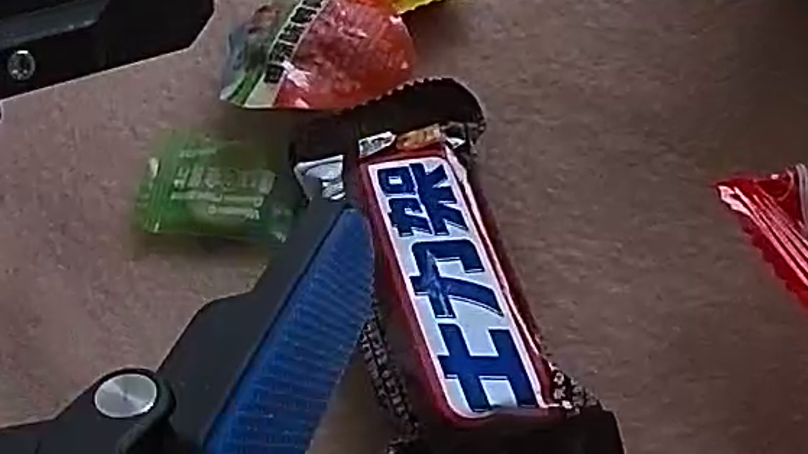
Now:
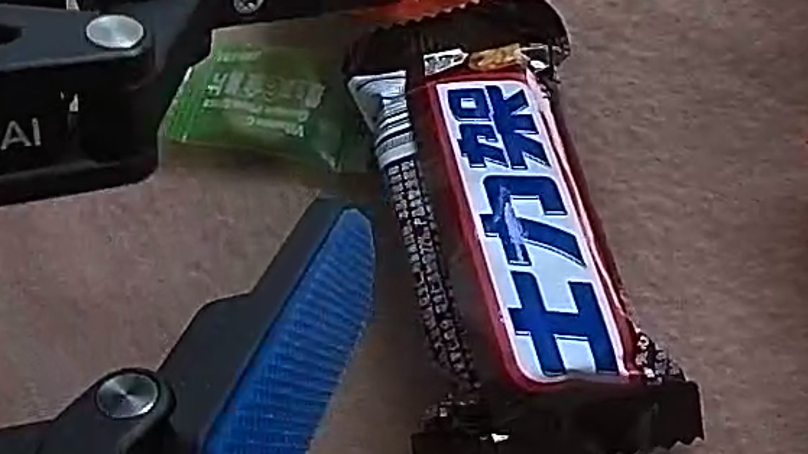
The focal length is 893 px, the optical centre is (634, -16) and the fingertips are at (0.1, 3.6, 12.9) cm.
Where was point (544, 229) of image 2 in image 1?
[466, 285]
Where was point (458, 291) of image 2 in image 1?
[395, 344]
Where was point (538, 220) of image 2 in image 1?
[460, 278]
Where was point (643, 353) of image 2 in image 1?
[561, 388]
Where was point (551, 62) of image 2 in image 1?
[468, 138]
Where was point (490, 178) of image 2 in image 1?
[417, 244]
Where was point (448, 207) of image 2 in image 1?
[383, 272]
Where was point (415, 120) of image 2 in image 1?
[351, 198]
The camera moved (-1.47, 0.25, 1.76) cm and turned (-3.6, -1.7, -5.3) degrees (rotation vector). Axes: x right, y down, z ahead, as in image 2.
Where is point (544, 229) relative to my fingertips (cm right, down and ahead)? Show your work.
Match in image 1: (466, 285)
Lens distortion: too large to triangulate
Depth ≈ 12.6 cm
Right of the camera = (x − centre x) × depth / focal length = (544 − 634) × 12.6 / 893 = -1.3 cm
Down from the camera = (y − centre y) × depth / focal length = (229 − (-16)) × 12.6 / 893 = 3.5 cm
Offset = (right, down, depth) − fingertips = (-1.3, 3.5, 12.6) − (0.1, 3.6, 12.9) = (-1.4, -0.1, -0.3) cm
Between the fingers? yes
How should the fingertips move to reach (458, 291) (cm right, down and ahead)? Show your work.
Match in image 1: (395, 344)
Lens distortion: too large to triangulate
Depth ≈ 12.0 cm
Right of the camera ≈ -2.5 cm
Down from the camera ≈ 4.4 cm
Offset = (right, down, depth) − fingertips = (-2.5, 4.4, 12.0) − (0.1, 3.6, 12.9) = (-2.6, 0.8, -0.9) cm
Between the fingers? maybe
